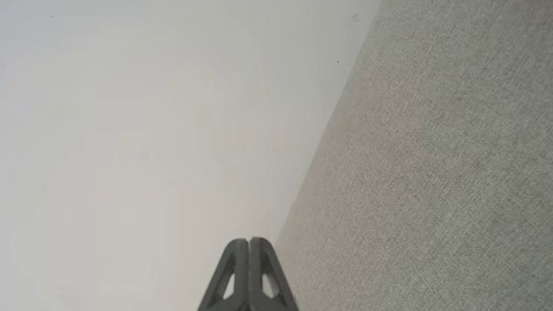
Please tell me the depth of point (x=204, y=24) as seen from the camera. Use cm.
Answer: 54.6 centimetres
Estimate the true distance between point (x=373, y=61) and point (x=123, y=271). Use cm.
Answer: 55.1 centimetres
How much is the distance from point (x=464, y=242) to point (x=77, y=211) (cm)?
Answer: 58.3 centimetres
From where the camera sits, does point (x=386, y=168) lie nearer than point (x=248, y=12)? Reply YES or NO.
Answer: YES
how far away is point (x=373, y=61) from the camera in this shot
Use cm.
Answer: 32.7 centimetres
